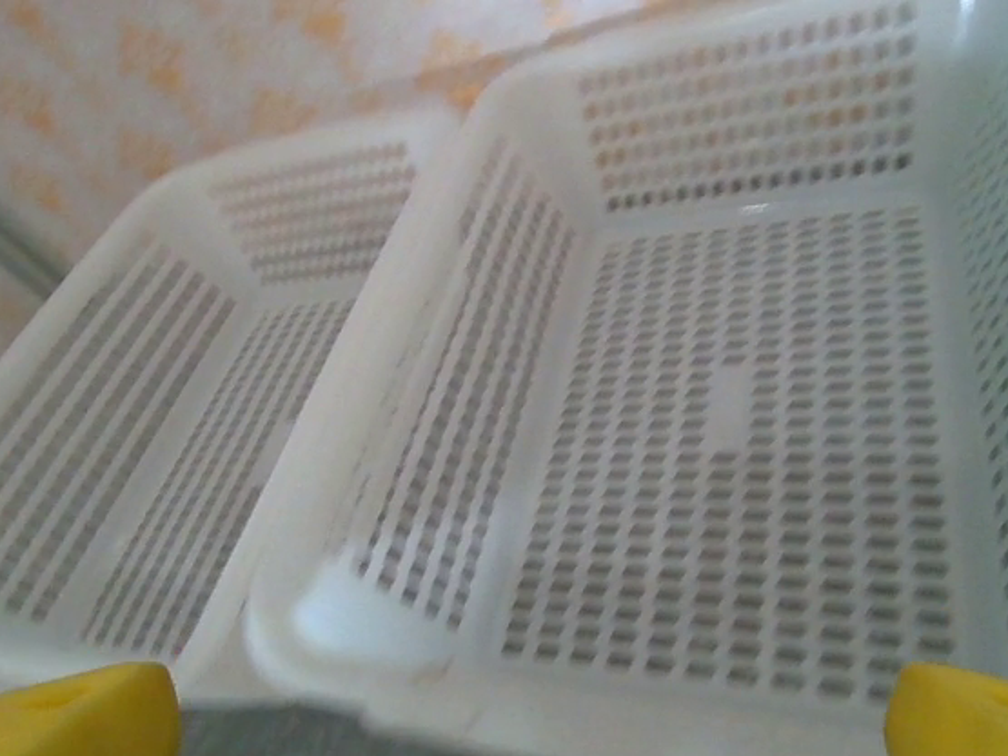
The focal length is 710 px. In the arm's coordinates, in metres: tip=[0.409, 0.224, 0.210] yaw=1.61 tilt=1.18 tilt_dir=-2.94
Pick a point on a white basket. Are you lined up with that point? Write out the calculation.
White basket: at (109, 458)
Going straight down, the gripper lands: below the picture
Gap right in the picture ≈ -0.343 m
Gap up in the picture ≈ 0.238 m
Picture right, in the arm's axes = (cos(yaw), sin(yaw)) = (cos(1.61), sin(1.61)) = (-0.039, 0.999)
Picture up, in the arm's axes = (-sin(yaw), cos(yaw)) = (-0.999, -0.039)
Move = gap right × picture right + gap up × picture up = -0.343 × (-0.039, 0.999) + 0.238 × (-0.999, -0.039) = (-0.224, -0.352) m
Goal = tip + move = (0.409, 0.224) + (-0.224, -0.352) = (0.185, -0.128) m
Length of the move = √((-0.224)² + (-0.352)²) = 0.417 m
Lined up (within 0.02 m)? 0.417 ≥ 0.02, so no
